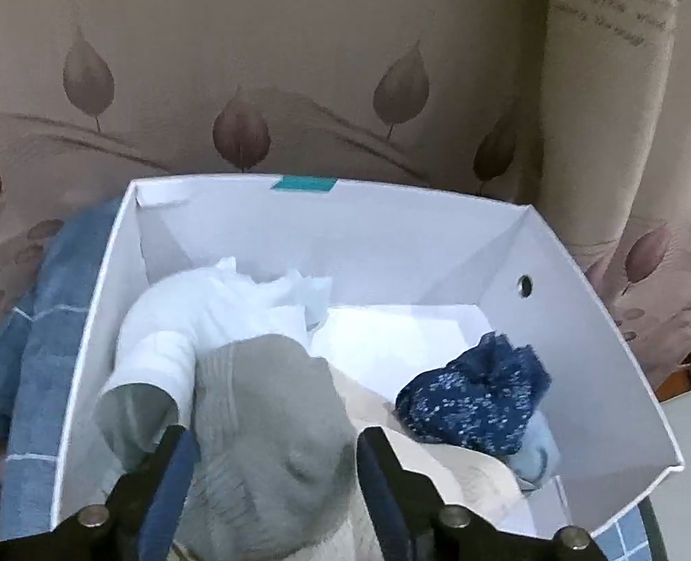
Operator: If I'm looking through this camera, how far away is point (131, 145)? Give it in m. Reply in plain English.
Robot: Along the camera's viewing axis, point (131, 145) is 0.38 m out.
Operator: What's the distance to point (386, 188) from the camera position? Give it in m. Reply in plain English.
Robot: The depth of point (386, 188) is 0.28 m.
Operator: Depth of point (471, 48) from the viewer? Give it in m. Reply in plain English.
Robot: The camera depth at point (471, 48) is 0.34 m.
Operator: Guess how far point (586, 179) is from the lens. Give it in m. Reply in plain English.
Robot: The distance from the camera to point (586, 179) is 0.29 m.
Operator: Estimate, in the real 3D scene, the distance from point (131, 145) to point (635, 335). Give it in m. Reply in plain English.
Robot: Between point (131, 145) and point (635, 335), the distance is 0.70 m.
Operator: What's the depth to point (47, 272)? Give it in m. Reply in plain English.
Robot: Measured from the camera, point (47, 272) is 0.31 m away.
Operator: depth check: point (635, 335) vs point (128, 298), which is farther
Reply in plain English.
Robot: Comparing how far point (635, 335) and point (128, 298) are from the camera, the farther is point (635, 335).
